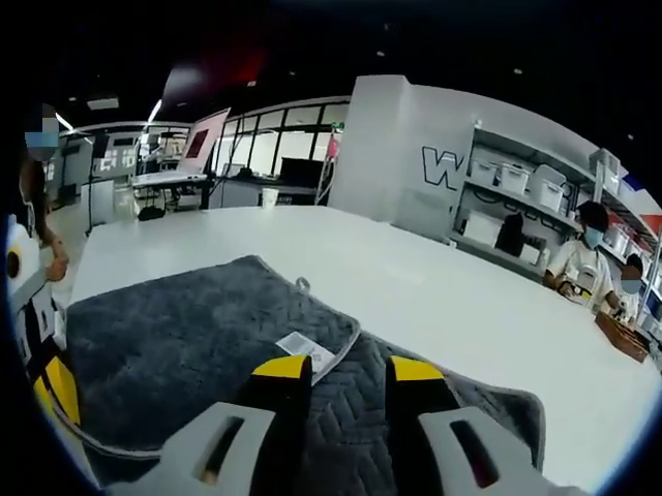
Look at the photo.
Q1. In this picture, how far from the camera is pixel (468, 380)?
A1. I'd say 18.8 cm.

Q2. I'd like the distance from the camera to pixel (470, 403).
A2. That's 15.6 cm.

Q3. distance camera pixel (384, 124)
A3. Its depth is about 234.8 cm.

Q4. distance from pixel (468, 380) to pixel (467, 222)?
A4. Around 213.7 cm.

Q5. Is pixel (368, 312) nearer to the camera than pixel (517, 292), or the other way round?
A5. Pixel (368, 312) is in front.

Q6. So which is further, pixel (171, 313) or pixel (467, 222)?
A6. Pixel (467, 222) is more distant.

